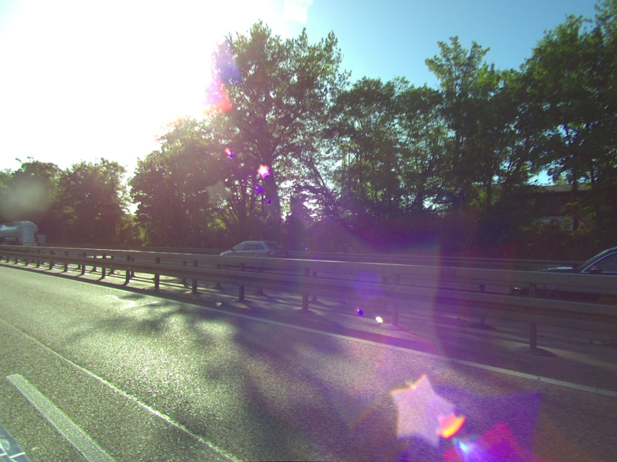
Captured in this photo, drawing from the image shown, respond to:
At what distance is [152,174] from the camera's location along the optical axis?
151ft

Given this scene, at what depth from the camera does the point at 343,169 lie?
102 feet

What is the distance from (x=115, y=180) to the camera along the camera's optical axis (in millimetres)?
55967

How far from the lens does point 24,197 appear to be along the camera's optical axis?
62390 mm

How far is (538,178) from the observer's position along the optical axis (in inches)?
841

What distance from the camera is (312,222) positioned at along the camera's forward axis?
96.2ft

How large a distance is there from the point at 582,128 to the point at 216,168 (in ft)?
83.8

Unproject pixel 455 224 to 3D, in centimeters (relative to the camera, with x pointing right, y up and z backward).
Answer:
(821, 34, -2185)

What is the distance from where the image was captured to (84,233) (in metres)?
55.5

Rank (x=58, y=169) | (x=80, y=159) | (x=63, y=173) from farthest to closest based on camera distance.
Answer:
(x=58, y=169) → (x=80, y=159) → (x=63, y=173)

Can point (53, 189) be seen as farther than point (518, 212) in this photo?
Yes

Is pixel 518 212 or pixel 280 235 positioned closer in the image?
pixel 518 212

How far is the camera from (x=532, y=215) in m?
19.5

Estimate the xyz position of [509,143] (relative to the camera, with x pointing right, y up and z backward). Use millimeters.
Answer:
(9801, 4175, -19175)

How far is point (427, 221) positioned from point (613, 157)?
935cm

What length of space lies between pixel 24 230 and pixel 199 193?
90.6ft

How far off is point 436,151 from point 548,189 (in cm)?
727

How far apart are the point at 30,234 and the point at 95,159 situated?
12.5 m

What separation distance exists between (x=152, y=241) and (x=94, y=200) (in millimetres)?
11631

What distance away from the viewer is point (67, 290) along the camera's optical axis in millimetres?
10292

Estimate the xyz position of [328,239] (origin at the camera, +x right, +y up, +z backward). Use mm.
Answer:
(1449, -628, -28345)

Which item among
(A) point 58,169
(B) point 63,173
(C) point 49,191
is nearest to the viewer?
(B) point 63,173

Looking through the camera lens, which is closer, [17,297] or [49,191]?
[17,297]
